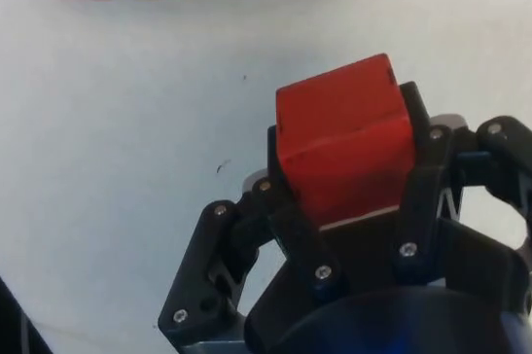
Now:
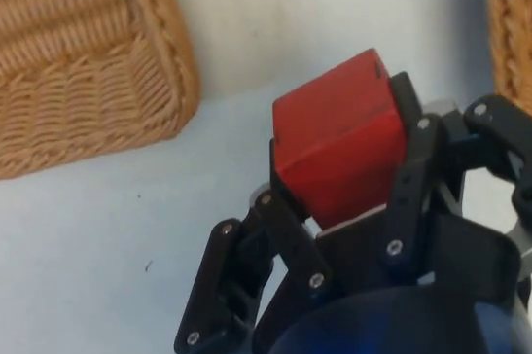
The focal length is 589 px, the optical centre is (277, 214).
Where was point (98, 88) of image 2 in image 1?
out of view
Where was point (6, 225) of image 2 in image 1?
[77, 82]
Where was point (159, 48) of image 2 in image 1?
out of view
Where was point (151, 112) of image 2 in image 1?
out of view
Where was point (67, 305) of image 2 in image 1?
[113, 197]
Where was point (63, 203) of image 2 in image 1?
[153, 69]
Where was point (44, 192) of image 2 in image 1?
[136, 49]
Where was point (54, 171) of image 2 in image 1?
[158, 25]
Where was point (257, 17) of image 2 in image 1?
out of view
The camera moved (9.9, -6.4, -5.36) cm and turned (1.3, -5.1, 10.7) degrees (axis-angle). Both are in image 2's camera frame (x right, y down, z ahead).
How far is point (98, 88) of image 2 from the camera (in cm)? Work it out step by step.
Match in image 1: out of view, so can't triangulate
Depth ~ 34.5 cm
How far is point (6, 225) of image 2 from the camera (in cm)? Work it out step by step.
Match in image 1: (77, 82)
Lens distortion: small
Corrected for the turn = (77, 82) rotated by (-1.3, 5.1, -10.7) degrees = (115, 133)
Shift in x = 115 - 6 = 109 px
Pixels from centre = 115 - 277 = -162 px
Depth = (focal length * move right - pixels from centre * move ahead) / shift = (589 * 9.9 - (-162) * (-5.36)) / 109 = (5831.1 - 868.32) / 109 = 4962.78 / 109 = 45.5 cm
